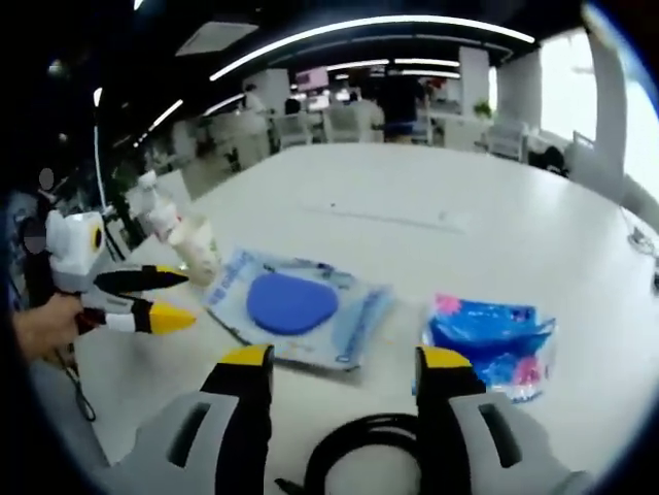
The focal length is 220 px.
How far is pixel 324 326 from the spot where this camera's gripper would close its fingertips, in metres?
0.079

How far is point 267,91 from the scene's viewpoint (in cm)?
390.7

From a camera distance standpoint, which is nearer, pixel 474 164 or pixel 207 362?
pixel 207 362

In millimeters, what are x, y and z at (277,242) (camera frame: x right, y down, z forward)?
(-98, -14, 336)

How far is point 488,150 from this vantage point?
212.0 centimetres

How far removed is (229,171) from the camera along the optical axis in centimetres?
389.5

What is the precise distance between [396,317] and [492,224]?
0.833 feet

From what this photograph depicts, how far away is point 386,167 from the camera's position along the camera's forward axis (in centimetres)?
55.6

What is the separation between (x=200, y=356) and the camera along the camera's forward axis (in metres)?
0.186

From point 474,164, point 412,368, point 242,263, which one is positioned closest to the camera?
point 412,368

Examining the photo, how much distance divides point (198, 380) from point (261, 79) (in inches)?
223.29

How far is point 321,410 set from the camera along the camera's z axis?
5.64 inches

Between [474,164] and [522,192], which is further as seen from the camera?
[474,164]

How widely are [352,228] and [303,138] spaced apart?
2.826 meters

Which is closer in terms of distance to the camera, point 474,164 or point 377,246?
point 377,246

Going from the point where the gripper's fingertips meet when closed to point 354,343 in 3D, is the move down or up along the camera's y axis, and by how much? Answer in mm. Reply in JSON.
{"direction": "down", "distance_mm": 21}

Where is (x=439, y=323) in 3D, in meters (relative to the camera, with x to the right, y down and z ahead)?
(0.078, 0.056, 0.153)

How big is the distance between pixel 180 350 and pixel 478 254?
15.84 inches

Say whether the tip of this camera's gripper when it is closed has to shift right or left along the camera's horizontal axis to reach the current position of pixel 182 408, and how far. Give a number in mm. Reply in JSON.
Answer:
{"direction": "left", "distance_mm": 65}

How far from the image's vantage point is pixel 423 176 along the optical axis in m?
0.485

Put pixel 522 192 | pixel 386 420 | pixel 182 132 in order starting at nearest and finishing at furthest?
pixel 386 420, pixel 522 192, pixel 182 132

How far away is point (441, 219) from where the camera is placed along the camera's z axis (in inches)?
13.16

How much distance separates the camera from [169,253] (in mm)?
367

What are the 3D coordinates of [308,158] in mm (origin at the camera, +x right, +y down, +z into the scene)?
(-114, -339, 738)

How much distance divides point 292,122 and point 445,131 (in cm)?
202.7

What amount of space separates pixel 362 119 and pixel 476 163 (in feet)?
6.481

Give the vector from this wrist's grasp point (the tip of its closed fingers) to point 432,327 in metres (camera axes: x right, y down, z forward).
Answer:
(0.062, 0.004, 0.027)
